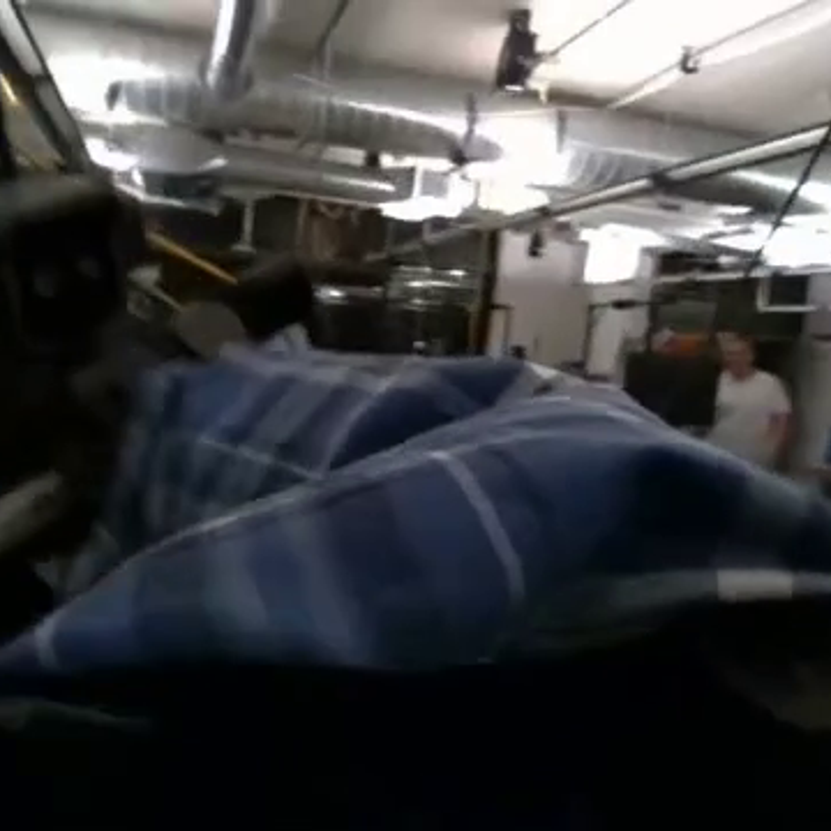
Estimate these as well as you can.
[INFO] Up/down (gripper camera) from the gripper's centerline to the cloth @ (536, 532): up
